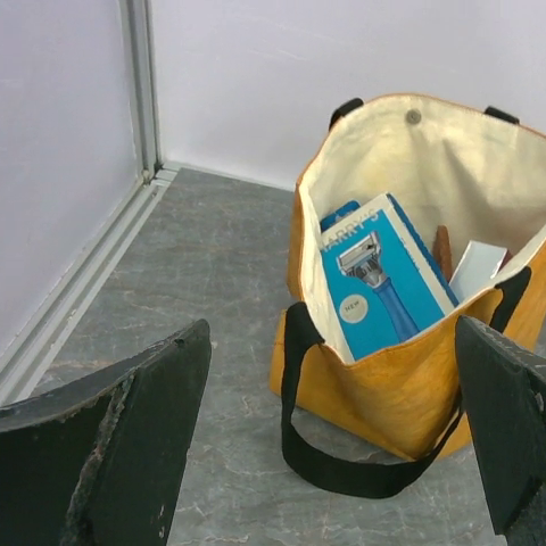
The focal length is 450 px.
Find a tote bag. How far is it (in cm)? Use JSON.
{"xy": [422, 387], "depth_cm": 30.7}
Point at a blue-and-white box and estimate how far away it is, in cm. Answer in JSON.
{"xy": [382, 279], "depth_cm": 42.0}
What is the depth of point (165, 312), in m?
0.517
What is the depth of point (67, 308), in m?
0.495
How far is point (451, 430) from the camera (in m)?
0.347
